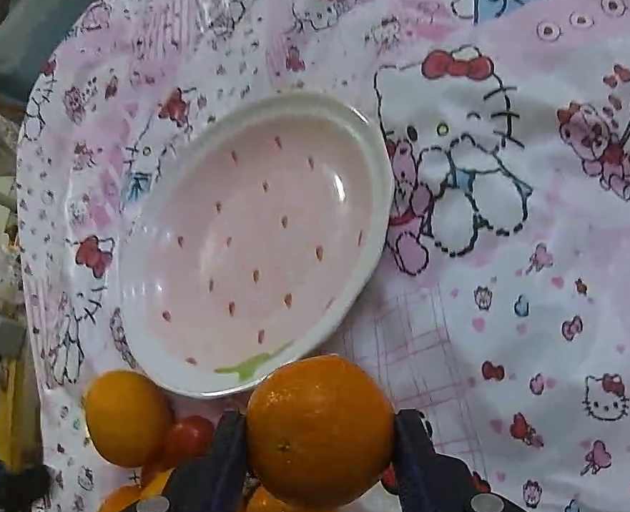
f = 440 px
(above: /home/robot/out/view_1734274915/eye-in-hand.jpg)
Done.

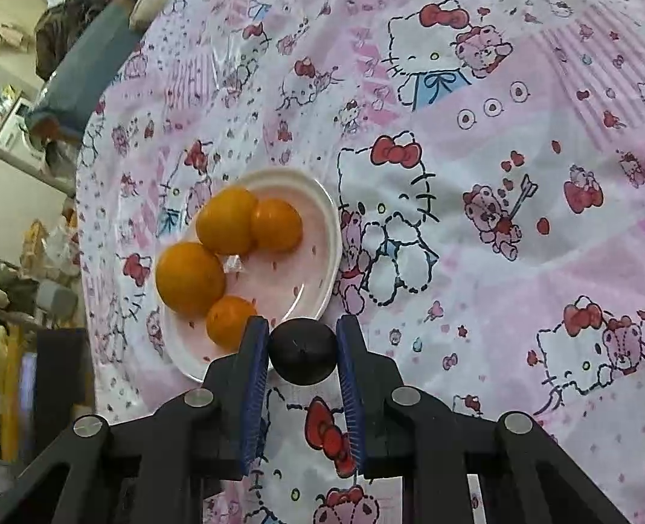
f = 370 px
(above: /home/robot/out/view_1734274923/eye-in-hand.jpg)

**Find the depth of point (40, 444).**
Roughly 0.111m

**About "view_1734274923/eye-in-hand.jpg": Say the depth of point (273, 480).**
Roughly 0.236m

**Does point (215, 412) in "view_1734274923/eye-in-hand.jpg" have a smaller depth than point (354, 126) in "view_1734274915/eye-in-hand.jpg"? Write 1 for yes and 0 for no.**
1

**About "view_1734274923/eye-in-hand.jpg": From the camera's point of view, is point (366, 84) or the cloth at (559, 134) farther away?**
Point (366, 84)

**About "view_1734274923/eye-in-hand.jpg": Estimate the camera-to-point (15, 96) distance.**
Roughly 1.969m

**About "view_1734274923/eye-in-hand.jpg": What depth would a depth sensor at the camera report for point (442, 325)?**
Roughly 0.207m

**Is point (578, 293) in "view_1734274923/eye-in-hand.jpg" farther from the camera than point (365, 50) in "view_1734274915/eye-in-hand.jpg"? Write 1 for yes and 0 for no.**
0

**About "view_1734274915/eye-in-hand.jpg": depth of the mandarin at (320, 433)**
Roughly 0.096m

